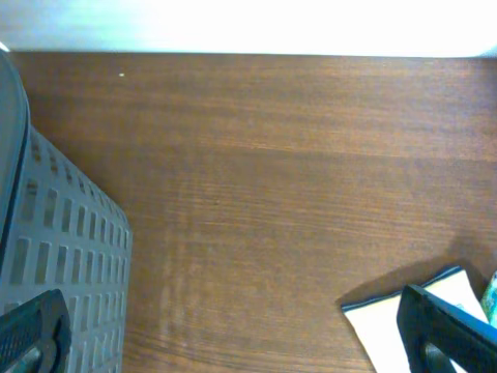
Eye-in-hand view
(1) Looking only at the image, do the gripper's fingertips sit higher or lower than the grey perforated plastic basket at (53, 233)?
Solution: In the image, the gripper's fingertips appear lower than the grey perforated plastic basket at (53, 233).
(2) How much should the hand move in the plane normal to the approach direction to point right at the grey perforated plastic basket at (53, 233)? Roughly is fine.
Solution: Go 13 centimetres to the left and 6 centimetres down.
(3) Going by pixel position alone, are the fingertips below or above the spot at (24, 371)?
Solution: The fingertips appear above the spot at (24, 371) in the photo.
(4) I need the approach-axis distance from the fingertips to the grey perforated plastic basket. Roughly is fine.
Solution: About 13 centimetres, forward only.
